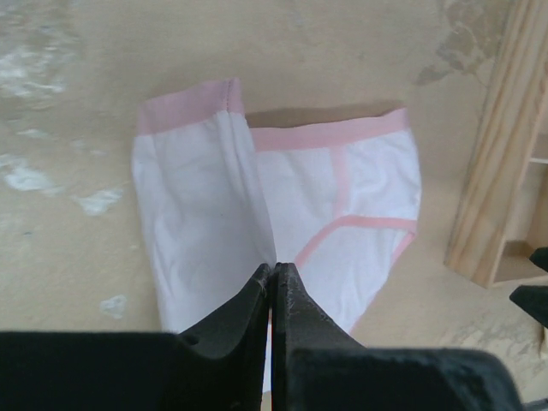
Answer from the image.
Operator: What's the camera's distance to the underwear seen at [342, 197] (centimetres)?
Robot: ~27.0 centimeters.
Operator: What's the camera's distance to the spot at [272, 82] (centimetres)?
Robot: ~23.3 centimeters.
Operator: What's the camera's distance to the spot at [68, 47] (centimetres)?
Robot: ~19.1 centimeters.
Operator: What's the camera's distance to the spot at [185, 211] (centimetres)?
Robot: ~19.6 centimeters.
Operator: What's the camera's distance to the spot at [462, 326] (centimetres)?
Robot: ~38.7 centimeters.
